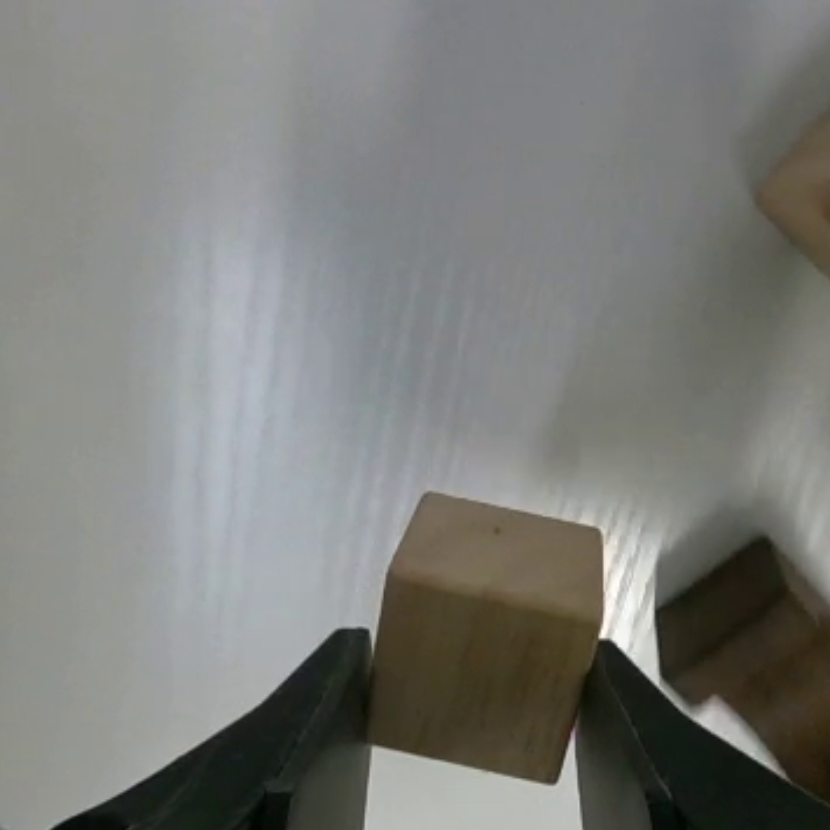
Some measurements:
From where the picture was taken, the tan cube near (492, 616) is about thirteen centimetres away.
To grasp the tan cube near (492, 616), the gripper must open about three centimetres.
